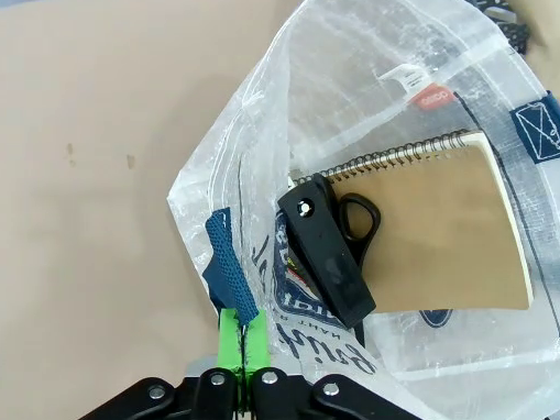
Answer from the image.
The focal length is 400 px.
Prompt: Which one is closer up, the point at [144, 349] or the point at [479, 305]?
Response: The point at [479, 305]

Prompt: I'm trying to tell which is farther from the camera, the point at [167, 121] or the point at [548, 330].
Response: The point at [167, 121]

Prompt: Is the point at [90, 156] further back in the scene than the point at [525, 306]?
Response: Yes

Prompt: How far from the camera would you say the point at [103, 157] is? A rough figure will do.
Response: 34 cm

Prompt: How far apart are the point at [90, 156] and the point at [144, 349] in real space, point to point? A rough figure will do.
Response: 19 cm

